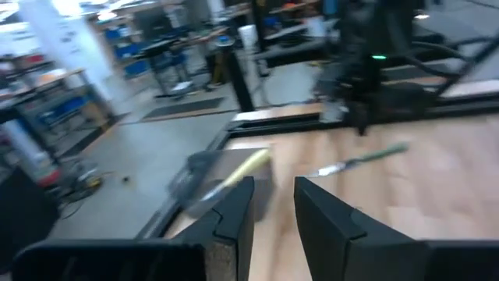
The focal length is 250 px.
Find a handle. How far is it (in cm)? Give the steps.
Location: (259, 158)
Opposite edges: (222, 185), (269, 150)
Span in pixels = √((269 − 222)² + (185 − 150)²) = 59 px
Real span ≈ 11.8 cm
Depth = focal length × real span ÷ span in pixels = 250 × 11.8 ÷ 59 = 50.0 cm
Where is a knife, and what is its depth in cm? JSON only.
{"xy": [399, 147], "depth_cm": 53.5}
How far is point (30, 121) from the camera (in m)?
2.734
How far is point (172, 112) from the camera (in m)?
4.081
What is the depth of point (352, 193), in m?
0.462
